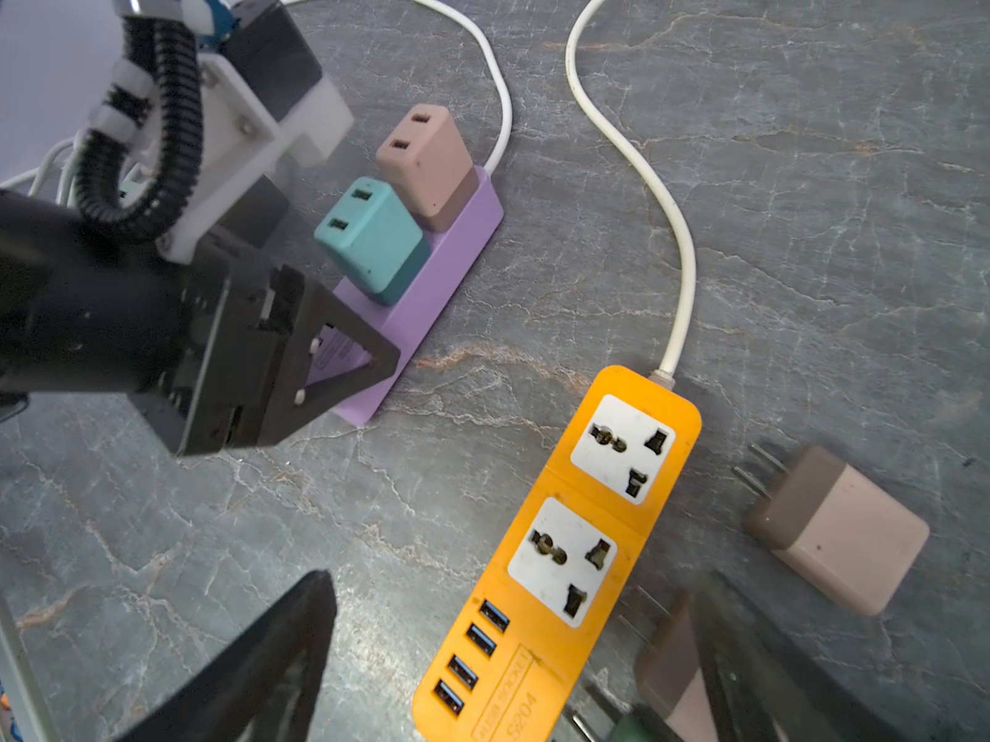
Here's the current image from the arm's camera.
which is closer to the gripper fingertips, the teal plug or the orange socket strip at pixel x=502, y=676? The orange socket strip.
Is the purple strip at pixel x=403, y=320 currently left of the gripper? Yes.
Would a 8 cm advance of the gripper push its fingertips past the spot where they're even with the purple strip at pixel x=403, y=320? No.
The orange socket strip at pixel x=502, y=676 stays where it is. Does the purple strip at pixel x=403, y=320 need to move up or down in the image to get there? Down.
